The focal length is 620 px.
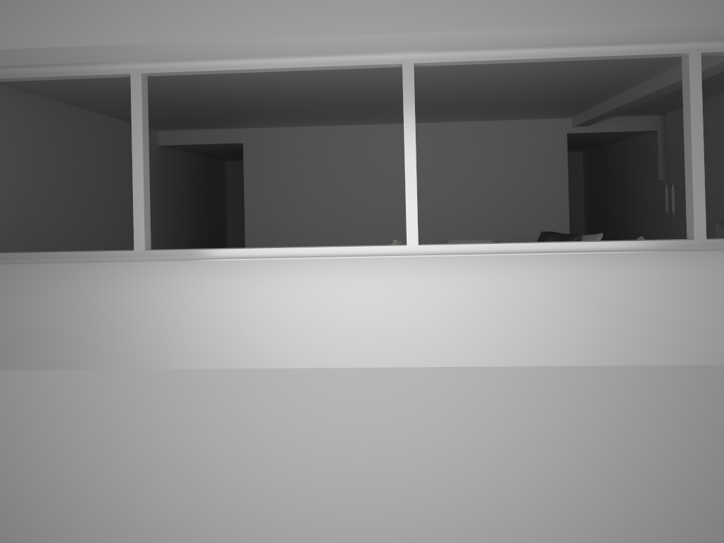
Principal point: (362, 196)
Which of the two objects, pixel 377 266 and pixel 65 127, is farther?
pixel 65 127

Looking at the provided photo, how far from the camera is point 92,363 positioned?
15.7 feet

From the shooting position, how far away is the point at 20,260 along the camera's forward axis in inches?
177

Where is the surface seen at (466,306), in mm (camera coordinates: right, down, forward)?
(780, 815, 4626)

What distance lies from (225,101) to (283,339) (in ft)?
12.3

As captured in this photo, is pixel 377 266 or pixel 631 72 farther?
pixel 631 72

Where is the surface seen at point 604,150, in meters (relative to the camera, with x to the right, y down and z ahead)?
(4.80, -0.91, 12.31)

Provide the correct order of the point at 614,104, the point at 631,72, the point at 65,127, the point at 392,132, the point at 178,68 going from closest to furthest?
the point at 178,68 < the point at 631,72 < the point at 65,127 < the point at 614,104 < the point at 392,132

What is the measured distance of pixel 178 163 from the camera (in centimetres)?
1115

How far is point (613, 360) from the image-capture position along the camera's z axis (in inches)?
180

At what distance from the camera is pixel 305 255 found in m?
4.38

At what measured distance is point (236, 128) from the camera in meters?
10.1

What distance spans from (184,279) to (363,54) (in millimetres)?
2161

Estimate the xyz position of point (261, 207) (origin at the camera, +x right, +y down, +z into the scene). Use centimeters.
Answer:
(-163, 17, 1015)

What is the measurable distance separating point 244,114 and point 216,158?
4.82m

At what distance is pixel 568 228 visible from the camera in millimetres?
9859

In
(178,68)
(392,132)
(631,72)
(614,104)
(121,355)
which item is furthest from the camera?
(392,132)

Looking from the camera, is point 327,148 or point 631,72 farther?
point 327,148

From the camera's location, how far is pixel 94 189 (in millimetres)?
8038

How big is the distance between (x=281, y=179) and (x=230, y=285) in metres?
5.50

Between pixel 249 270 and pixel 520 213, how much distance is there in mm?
6189

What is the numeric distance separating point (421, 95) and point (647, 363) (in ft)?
13.2

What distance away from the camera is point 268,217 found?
33.3 feet
